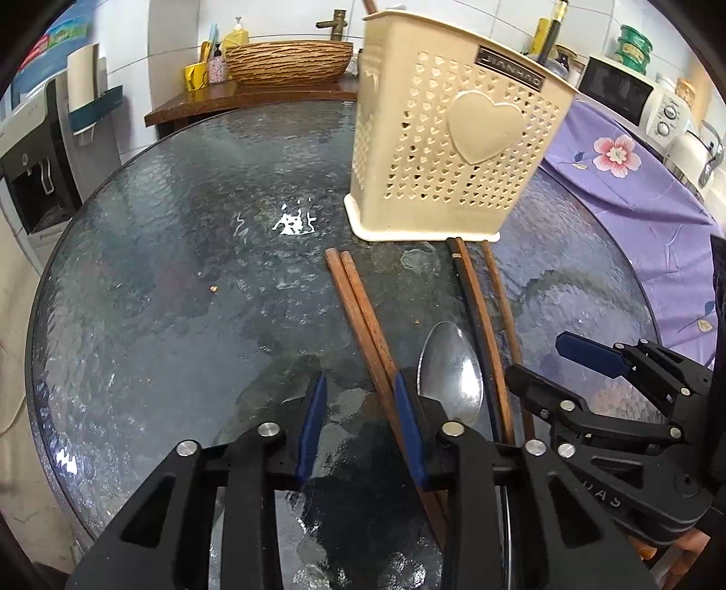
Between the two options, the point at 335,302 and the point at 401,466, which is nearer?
the point at 401,466

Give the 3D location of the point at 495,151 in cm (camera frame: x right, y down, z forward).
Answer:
(8.6, -10.0, 14.6)

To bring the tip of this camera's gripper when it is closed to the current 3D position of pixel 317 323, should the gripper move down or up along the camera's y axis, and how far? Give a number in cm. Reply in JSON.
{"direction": "up", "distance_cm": 2.5}

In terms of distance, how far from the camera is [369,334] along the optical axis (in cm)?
14.8

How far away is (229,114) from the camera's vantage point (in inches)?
15.16

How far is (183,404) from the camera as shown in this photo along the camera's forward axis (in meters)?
0.112

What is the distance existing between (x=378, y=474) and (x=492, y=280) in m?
0.157

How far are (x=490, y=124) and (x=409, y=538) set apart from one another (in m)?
0.224

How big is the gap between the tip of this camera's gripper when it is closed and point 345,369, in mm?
12

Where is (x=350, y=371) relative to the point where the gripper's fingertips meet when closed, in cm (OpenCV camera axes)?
(-0.6, -0.1, 0.8)

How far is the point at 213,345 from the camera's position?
13.4 centimetres

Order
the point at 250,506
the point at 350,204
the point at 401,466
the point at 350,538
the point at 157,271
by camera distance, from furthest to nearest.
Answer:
the point at 350,204 > the point at 157,271 > the point at 401,466 > the point at 350,538 > the point at 250,506

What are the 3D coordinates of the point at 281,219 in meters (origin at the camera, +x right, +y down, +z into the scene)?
(-0.063, -0.067, 0.203)

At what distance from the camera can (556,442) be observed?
0.081 metres

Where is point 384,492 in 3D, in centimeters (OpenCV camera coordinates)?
(1.0, 8.4, 10.4)

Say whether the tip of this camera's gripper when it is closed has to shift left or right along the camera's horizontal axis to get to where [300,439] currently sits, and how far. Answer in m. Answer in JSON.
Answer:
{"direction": "left", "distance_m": 0.018}

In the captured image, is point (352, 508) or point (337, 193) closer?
point (352, 508)

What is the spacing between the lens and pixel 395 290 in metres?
0.175

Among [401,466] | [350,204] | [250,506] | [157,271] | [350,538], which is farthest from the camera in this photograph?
[350,204]

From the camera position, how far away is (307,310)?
15.7cm

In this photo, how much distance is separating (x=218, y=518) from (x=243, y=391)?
65mm

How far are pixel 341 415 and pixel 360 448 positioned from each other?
0.019 metres

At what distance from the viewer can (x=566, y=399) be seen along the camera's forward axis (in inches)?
3.89

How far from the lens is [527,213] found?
0.923 feet

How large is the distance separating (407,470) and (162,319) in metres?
0.160

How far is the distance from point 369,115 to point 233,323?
14.4 centimetres

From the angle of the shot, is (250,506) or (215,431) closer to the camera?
(250,506)
